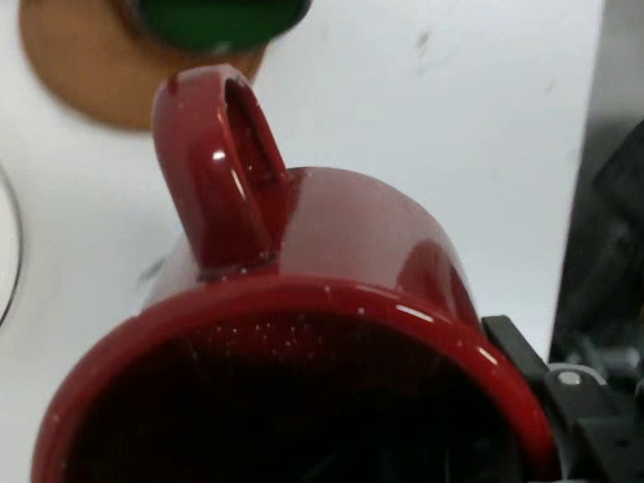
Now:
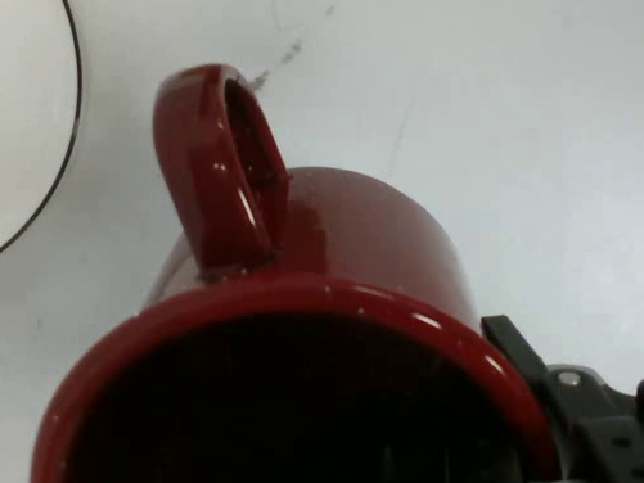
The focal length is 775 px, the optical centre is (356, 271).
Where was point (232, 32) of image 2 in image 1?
[143, 224]
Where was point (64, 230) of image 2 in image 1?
out of view
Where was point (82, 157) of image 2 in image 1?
[18, 314]
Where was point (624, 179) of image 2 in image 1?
hidden
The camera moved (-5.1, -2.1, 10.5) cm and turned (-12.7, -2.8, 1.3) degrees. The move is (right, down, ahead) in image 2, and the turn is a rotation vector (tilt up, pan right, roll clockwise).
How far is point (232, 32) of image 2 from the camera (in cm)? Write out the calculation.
In image 1: (143, 224)
Lens distortion: small
Without the rotation = (143, 224) rotated by (12.7, 2.8, -1.3) degrees = (173, 53)
Shift in x = 173 - 232 = -59 px
Pixels from centre = 173 - 356 = -183 px
Depth = (focal length × move right - pixels from centre × move ahead) / shift = (775 × (-5.1) - (-183) × 10.5) / (-59) = (-3952.5 - (-1921.5)) / (-59) = -2031 / (-59) = 34.4 cm
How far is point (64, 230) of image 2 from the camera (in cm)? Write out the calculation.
In image 1: out of view, so can't triangulate
Estimated depth ≈ 36.1 cm
